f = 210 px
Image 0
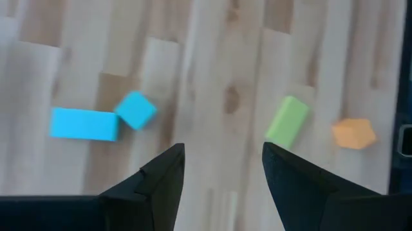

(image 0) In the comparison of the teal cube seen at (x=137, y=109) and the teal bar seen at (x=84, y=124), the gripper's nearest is the teal cube.
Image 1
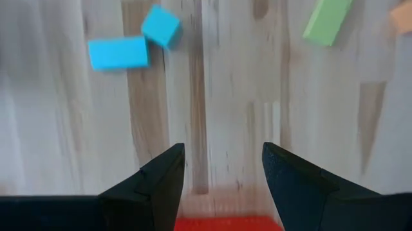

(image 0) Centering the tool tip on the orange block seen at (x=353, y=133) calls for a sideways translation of 17.0 centimetres to the right.
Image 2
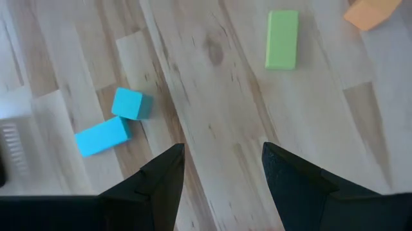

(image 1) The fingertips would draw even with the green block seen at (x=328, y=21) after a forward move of 14.5 centimetres.
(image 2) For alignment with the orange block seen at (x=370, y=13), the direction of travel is right.
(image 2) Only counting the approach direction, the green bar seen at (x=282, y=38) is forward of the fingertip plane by 13.9 centimetres.
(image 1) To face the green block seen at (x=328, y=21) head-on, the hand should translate 11.7 centimetres to the right and 7.7 centimetres up.
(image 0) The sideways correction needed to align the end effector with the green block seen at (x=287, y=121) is 8.7 centimetres to the right.
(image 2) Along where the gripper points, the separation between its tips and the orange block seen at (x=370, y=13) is 12.8 centimetres.
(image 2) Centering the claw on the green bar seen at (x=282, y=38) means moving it 6.8 centimetres to the right and 5.9 centimetres up.
